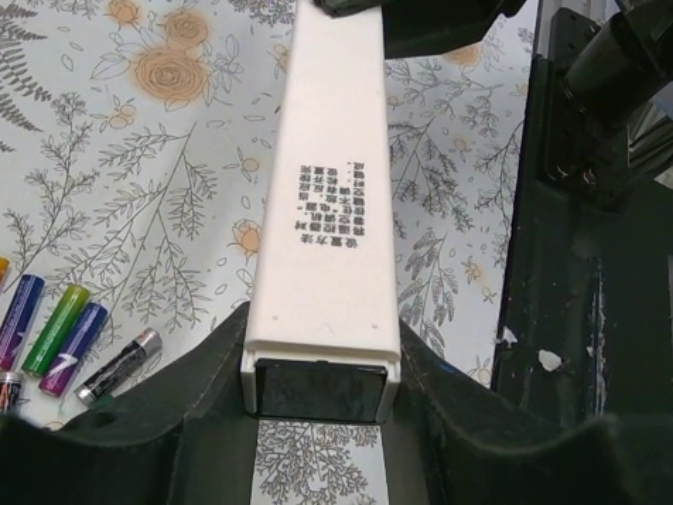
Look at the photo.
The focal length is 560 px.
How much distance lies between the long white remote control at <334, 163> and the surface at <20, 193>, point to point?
Around 213 millimetres.
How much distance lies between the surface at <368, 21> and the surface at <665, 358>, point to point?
Around 301 millimetres.
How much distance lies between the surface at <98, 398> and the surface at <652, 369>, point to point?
Around 319 millimetres.
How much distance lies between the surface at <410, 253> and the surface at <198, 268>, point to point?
Around 123 millimetres.
